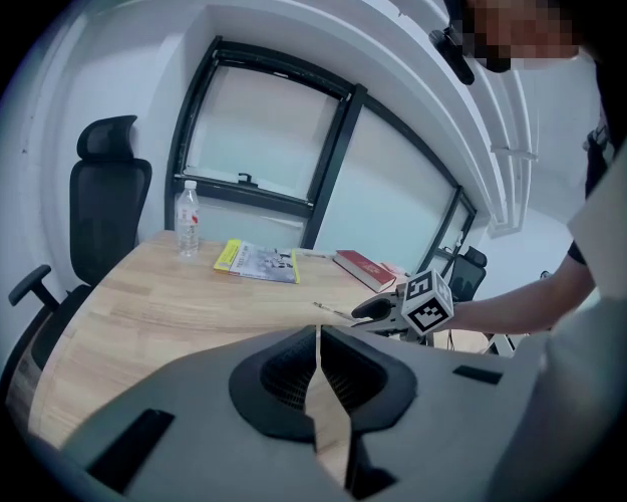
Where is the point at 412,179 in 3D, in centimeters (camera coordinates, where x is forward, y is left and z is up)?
(119.8, -93.8, 68.3)

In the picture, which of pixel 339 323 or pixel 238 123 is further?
pixel 238 123

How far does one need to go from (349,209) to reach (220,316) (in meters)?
1.09

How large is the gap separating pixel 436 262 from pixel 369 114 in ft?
7.46

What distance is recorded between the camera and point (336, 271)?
64.4 cm

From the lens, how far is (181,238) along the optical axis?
369 millimetres

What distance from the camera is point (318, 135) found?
0.83 meters

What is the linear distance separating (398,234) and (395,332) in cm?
142.7

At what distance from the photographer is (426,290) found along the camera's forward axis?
20.0 centimetres

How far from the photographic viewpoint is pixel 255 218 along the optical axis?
37.46 inches

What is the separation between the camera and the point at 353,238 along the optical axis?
49.84 inches

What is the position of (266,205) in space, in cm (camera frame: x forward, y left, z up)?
(90.1, 29.4, 28.5)

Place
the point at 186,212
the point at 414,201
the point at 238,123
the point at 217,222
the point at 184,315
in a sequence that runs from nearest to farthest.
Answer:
the point at 184,315 → the point at 186,212 → the point at 238,123 → the point at 217,222 → the point at 414,201

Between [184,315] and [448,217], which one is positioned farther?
[448,217]

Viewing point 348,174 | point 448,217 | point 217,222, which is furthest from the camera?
point 448,217

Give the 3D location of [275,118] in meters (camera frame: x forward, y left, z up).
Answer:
(0.713, 0.228, 0.780)

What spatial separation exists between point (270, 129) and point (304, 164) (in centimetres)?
30.2

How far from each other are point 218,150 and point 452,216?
8.337 ft

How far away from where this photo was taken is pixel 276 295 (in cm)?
39.8

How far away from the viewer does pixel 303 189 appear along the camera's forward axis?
96.9 centimetres

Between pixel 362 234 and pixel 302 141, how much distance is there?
0.87 meters

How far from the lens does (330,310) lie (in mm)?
406

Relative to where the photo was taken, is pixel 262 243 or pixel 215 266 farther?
pixel 262 243
